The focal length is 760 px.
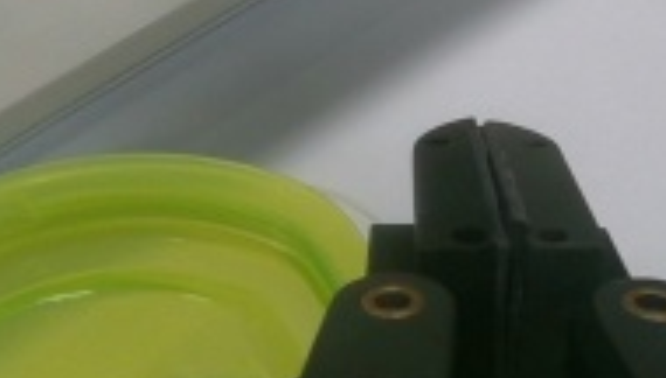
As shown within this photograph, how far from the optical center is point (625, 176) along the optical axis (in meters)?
0.18

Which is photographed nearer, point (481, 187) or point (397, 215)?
point (481, 187)

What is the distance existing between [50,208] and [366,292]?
3.87 inches

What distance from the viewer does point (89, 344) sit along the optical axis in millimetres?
160

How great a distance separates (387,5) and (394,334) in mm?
151

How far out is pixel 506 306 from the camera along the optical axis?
0.283ft

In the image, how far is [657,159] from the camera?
0.18 m

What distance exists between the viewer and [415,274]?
0.291 feet

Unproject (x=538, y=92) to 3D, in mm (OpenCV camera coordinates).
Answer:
(53, -25, 192)

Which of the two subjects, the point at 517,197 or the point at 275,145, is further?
the point at 275,145

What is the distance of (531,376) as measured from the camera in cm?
8.5

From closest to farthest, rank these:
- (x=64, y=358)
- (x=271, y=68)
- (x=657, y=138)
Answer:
(x=64, y=358) → (x=657, y=138) → (x=271, y=68)

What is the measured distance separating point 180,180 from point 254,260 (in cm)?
2.2

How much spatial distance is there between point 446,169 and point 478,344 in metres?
0.03

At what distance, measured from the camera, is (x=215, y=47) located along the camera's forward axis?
207mm

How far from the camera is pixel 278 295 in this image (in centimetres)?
15.4

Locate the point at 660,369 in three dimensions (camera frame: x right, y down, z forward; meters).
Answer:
(0.029, 0.016, 0.064)

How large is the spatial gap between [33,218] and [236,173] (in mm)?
42

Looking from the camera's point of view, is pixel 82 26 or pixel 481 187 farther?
pixel 82 26

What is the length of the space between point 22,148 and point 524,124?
0.12m

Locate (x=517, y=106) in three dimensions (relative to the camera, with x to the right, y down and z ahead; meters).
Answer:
(0.047, -0.021, 0.190)

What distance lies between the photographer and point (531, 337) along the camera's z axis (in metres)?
0.08

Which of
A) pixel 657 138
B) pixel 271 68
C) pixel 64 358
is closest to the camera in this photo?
pixel 64 358
